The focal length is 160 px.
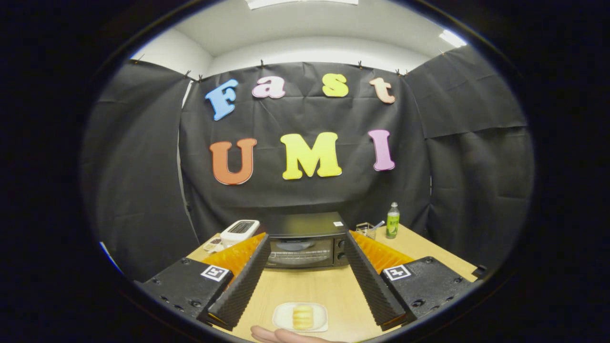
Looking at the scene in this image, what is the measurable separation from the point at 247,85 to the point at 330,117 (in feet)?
2.30

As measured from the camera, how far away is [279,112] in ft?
3.05

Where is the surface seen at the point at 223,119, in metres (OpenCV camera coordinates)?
(-0.589, -0.464, 0.893)

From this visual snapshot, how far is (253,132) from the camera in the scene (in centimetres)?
90.2

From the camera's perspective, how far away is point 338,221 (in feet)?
1.80

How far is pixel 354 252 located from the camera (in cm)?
10.8

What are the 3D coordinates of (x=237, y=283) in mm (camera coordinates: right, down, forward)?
(-41, 69, 61)

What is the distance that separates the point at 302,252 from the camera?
18.06 inches

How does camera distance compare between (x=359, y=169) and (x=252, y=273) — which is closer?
(x=252, y=273)

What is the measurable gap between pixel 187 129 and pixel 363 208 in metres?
1.35

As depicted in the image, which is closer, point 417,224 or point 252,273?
point 252,273

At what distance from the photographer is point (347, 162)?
3.005 ft

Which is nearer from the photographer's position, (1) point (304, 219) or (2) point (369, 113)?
(1) point (304, 219)

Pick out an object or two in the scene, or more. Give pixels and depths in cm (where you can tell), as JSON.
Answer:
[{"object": "toaster oven", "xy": [305, 241], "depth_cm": 44.2}, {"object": "food", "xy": [303, 317]}, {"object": "green bottle", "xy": [392, 220], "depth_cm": 62.1}, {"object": "small white plate", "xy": [281, 318]}, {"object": "small clear container", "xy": [365, 230]}, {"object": "tabletop", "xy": [314, 288], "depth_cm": 37.6}]

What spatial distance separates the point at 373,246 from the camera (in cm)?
10.7

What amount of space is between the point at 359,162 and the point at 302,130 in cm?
42.1

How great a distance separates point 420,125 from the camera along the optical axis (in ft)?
3.04

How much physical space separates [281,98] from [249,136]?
1.227ft
